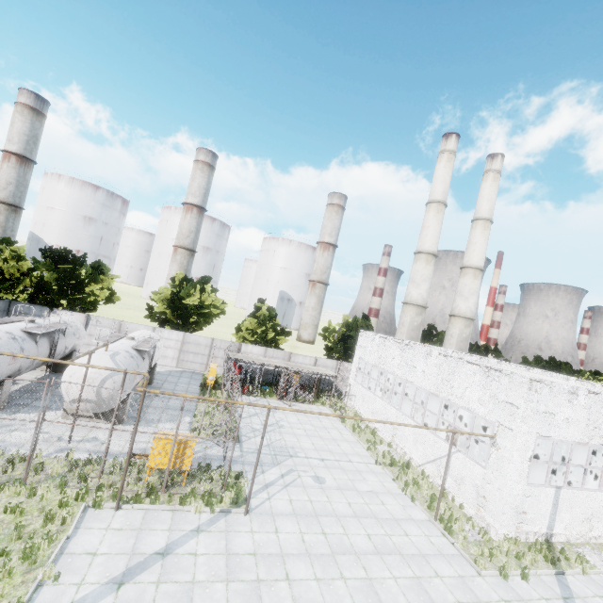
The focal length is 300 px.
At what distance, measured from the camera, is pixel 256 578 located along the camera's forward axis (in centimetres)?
965

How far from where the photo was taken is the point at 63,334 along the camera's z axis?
2111 centimetres

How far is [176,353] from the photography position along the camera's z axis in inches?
1221

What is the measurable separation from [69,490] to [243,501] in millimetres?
6738

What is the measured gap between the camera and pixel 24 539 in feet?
30.3

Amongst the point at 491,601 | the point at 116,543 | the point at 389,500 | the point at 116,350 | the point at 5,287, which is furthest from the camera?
the point at 5,287

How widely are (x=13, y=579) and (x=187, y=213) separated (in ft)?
244

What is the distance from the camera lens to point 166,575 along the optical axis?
911 centimetres

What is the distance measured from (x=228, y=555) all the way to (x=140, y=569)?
270 centimetres

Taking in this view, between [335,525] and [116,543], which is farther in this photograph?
[335,525]

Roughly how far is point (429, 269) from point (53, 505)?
3558cm

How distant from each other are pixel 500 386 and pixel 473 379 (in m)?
1.75

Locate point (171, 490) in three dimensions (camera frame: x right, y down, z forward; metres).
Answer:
(-5.46, 7.90, 12.61)

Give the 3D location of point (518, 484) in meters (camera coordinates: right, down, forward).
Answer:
(10.56, 8.91, 14.66)

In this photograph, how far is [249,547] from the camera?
35.4 feet

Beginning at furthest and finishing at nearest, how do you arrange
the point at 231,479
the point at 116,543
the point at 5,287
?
the point at 5,287 → the point at 231,479 → the point at 116,543

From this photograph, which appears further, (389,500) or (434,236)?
(434,236)

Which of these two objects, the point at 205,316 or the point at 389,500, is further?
the point at 205,316

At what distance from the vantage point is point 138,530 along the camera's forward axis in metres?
10.4

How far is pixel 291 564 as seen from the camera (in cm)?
1048

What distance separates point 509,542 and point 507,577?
2.50 metres

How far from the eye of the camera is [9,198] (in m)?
65.4

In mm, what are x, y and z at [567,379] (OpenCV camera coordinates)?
(31726, 9265, 35938)
